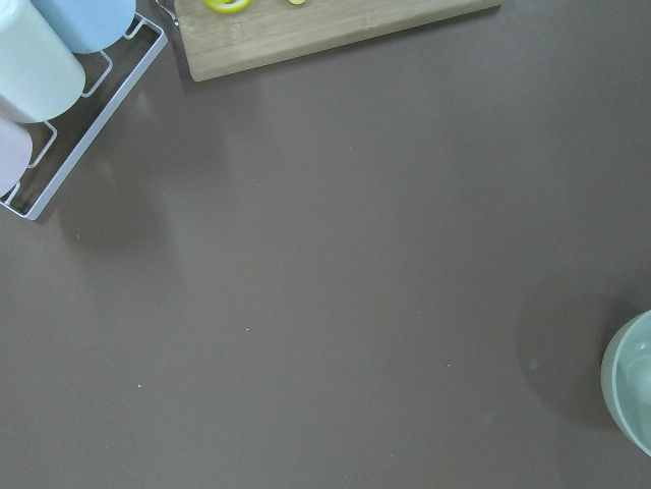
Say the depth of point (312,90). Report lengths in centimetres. About 47.4cm from the camera.
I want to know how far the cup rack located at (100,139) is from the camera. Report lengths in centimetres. Roughly 46.8cm from the viewpoint.
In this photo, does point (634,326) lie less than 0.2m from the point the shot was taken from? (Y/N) N
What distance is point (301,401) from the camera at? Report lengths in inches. Estimated at 16.8in.
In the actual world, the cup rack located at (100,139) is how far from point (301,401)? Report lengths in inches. Straight line: 12.6in.
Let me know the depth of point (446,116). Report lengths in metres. 0.469m, roughly.
